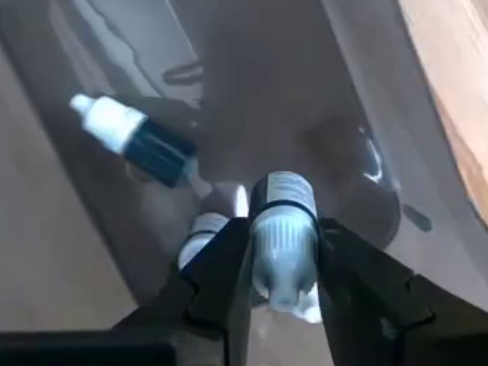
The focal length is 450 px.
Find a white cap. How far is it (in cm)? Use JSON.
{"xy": [112, 120], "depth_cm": 16.1}
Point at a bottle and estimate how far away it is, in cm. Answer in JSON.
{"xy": [161, 152], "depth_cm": 16.2}
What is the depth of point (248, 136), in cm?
18.0
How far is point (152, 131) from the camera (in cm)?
16.3
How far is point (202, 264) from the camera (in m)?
0.077
